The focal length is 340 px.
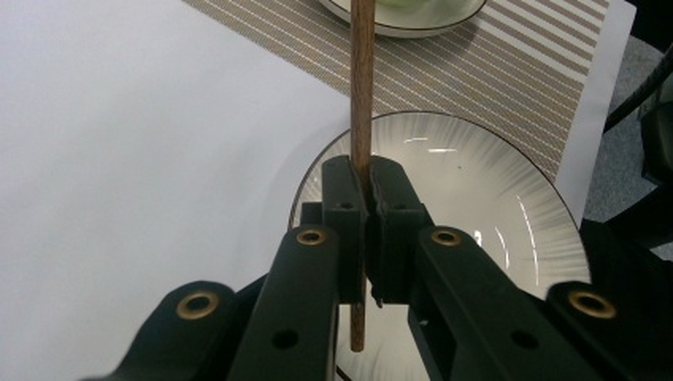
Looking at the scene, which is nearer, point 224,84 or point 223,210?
point 223,210

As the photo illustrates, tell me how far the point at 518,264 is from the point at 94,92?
31.4 cm

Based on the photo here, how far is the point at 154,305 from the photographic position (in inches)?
7.70

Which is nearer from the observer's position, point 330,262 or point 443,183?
point 330,262

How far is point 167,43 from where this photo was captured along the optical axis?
0.872ft

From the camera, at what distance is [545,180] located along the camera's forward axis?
0.226 metres

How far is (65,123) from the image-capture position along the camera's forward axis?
0.228 meters

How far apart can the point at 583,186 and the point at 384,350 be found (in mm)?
215

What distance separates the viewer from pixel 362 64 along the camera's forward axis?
8.6 cm

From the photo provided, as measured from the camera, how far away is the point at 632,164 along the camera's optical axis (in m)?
1.160

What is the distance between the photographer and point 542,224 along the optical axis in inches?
8.91

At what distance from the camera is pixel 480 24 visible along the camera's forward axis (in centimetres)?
33.1

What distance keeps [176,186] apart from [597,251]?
0.393 m

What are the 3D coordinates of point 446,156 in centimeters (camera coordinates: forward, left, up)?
(24.3, -7.9, 2.3)

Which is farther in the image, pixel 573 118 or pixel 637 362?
pixel 573 118

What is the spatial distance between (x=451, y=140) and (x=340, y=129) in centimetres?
8.1

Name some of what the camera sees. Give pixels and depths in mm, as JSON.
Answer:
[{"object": "white ribbed plate", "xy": [492, 191], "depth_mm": 239}, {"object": "brown wooden chopstick", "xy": [361, 88], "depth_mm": 88}]

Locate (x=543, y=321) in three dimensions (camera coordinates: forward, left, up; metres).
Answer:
(0.054, -0.033, -0.021)
